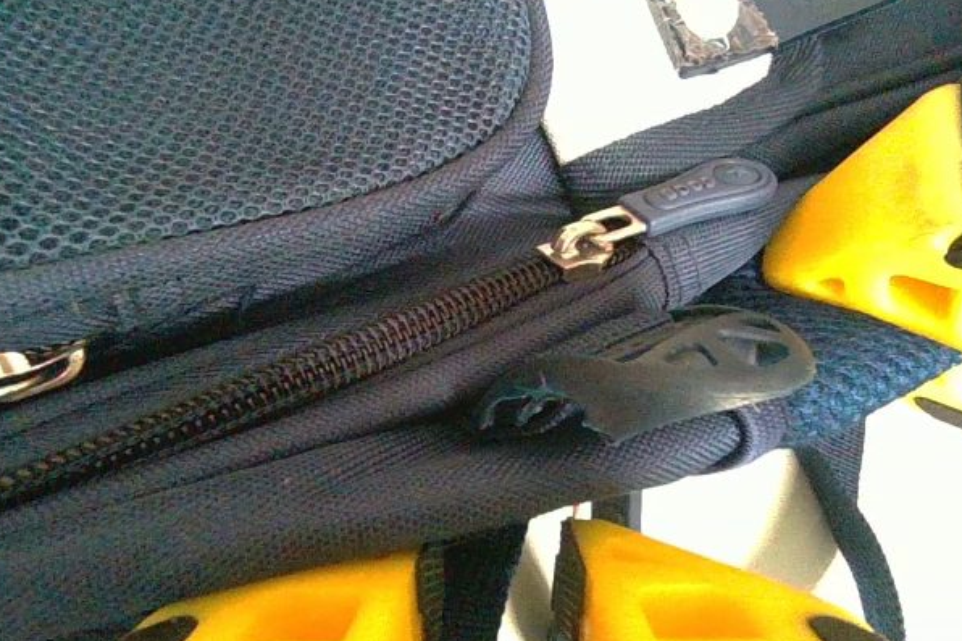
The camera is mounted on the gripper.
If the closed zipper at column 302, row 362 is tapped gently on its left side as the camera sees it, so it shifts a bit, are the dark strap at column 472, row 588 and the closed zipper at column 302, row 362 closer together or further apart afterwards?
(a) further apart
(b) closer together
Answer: b
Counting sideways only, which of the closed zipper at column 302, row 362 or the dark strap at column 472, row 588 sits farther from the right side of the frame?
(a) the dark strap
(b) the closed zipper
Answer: b
